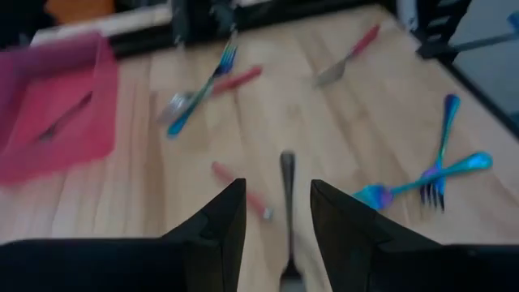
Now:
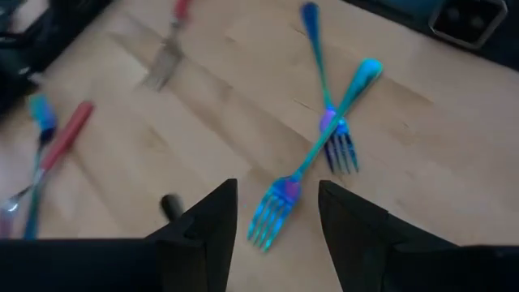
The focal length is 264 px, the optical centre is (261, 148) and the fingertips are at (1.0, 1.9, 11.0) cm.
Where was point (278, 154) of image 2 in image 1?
[382, 172]
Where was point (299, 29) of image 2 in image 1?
[438, 109]
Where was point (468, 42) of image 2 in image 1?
out of view
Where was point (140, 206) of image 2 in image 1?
[265, 151]
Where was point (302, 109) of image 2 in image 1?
[414, 156]
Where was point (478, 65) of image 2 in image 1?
out of view
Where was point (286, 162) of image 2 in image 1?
[385, 180]
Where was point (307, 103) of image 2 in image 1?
[421, 155]
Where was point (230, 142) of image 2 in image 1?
[350, 145]
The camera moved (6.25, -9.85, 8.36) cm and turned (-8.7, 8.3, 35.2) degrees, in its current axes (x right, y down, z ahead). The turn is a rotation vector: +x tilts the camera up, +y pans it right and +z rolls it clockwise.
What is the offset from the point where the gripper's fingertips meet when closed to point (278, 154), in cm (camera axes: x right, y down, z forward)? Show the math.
Same point in image 1: (382, 172)
Lens distortion: small
Corrected for the turn = (382, 172) rotated by (8.7, -8.3, -35.2) degrees = (322, 74)
Shift in y = 74 − 154 = -80 px
Pixels from centre = 74 − 148 = -74 px
Depth = (focal length × move down − pixels from centre × move ahead) ÷ shift = (264 × (-9.85) − (-74) × 8.36) ÷ (-80) = (-2600.4 − (-618.64)) ÷ (-80) = -1981.76 ÷ (-80) = 24.8 cm
Right of the camera = (x − centre x) × depth ÷ focal length = (278 − 261) × 24.8 ÷ 264 = 1.6 cm
Down from the camera = (y − centre y) × depth ÷ focal length = (154 − 148) × 24.8 ÷ 264 = 0.6 cm
Offset = (right, down, depth) − fingertips = (1.6, 0.6, 24.8) − (1.0, 1.9, 11.0) = (0.6, -1.3, 13.8) cm
Between the fingers? no
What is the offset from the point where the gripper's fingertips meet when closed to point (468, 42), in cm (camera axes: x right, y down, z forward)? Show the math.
Same point in image 1: out of view, so can't triangulate
Estimated depth ≈ 22.1 cm
Right of the camera ≈ 17.6 cm
Down from the camera ≈ -9.0 cm
Offset = (right, down, depth) − fingertips = (17.6, -9.0, 22.1) − (1.0, 1.9, 11.0) = (16.6, -10.9, 11.1) cm
Between the fingers? no
